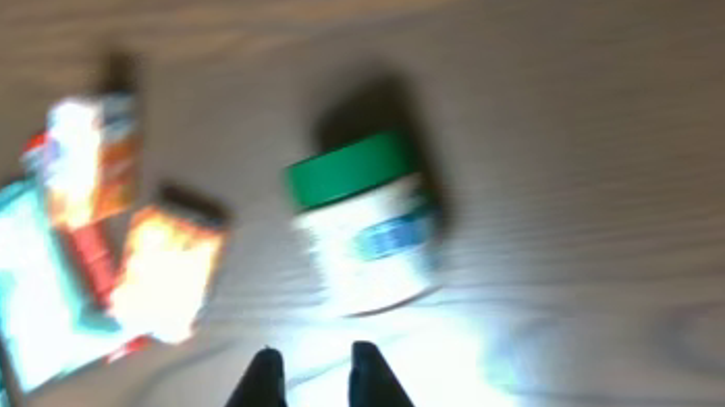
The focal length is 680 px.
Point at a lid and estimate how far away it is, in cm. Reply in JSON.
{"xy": [347, 171], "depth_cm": 33.9}
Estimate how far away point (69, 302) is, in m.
0.431
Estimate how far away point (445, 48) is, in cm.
37.4
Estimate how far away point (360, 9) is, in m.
0.383
